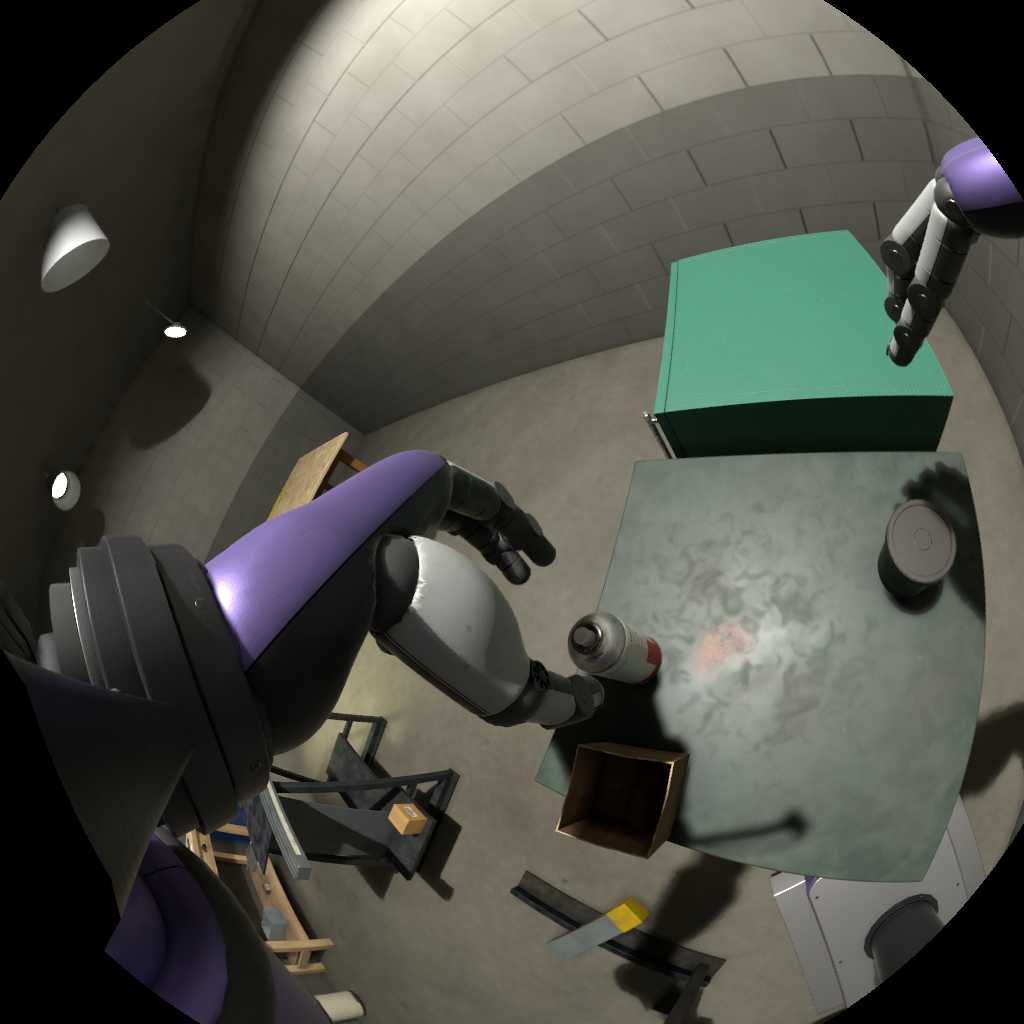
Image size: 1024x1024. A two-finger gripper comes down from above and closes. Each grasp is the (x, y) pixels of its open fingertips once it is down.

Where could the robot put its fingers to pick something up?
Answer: [[583, 606], [615, 680]]

